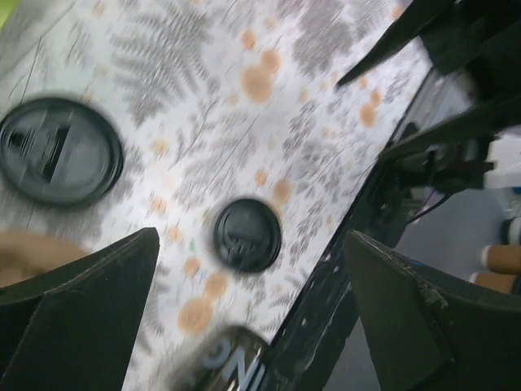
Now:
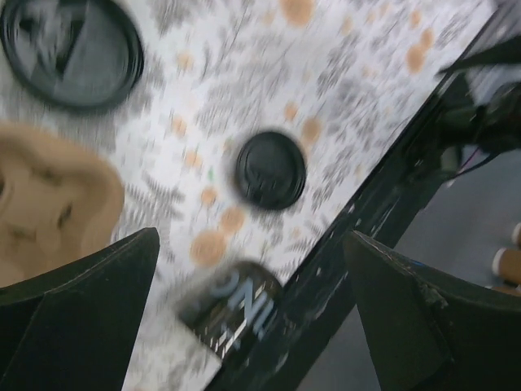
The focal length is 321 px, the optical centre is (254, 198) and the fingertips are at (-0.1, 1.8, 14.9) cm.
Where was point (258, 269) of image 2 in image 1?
[245, 332]
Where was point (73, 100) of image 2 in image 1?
[60, 198]
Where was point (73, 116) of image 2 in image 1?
[60, 211]
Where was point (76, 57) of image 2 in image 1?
[61, 161]
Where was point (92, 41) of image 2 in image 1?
[76, 145]
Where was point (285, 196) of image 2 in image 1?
[264, 256]
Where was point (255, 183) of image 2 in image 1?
[234, 248]
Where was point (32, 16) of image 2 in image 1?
[21, 132]
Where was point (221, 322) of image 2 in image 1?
out of view
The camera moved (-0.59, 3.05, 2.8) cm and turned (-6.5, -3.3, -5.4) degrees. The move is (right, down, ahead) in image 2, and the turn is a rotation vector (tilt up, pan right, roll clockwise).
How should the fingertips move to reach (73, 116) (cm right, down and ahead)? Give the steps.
Match in image 1: (60, 211)
Lens distortion: small
Without the rotation = (60, 211) rotated by (6.5, 3.3, 5.4) degrees = (85, 158)
Shift in y = 158 − 116 = 42 px
Pixels from centre = 158 − 198 = -40 px
Depth = (focal length × move down − pixels from centre × move ahead) / shift = (321 × 3.05 − (-40) × 2.8) / 42 = (979.05 − (-112)) / 42 = 1091.05 / 42 = 26.0 cm
Right of the camera ≈ -14.8 cm
Down from the camera ≈ -6.8 cm
Offset = (right, down, depth) − fingertips = (-14.8, -6.8, 26.0) − (-0.1, 1.8, 14.9) = (-14.7, -8.6, 11.1) cm
Between the fingers? no
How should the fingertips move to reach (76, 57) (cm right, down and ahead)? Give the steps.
Match in image 1: (61, 161)
Lens distortion: small
Without the rotation = (61, 161) rotated by (6.5, 3.3, 5.4) degrees = (87, 108)
Shift in y = 108 − 57 = 51 px
Pixels from centre = 108 − 198 = -90 px
Depth = (focal length × move down − pixels from centre × move ahead) / shift = (321 × 3.05 − (-90) × 2.8) / 51 = (979.05 − (-252)) / 51 = 1231.05 / 51 = 24.1 cm
Right of the camera ≈ -13.6 cm
Down from the camera ≈ -10.8 cm
Offset = (right, down, depth) − fingertips = (-13.6, -10.8, 24.1) − (-0.1, 1.8, 14.9) = (-13.5, -12.6, 9.2) cm
Between the fingers? no
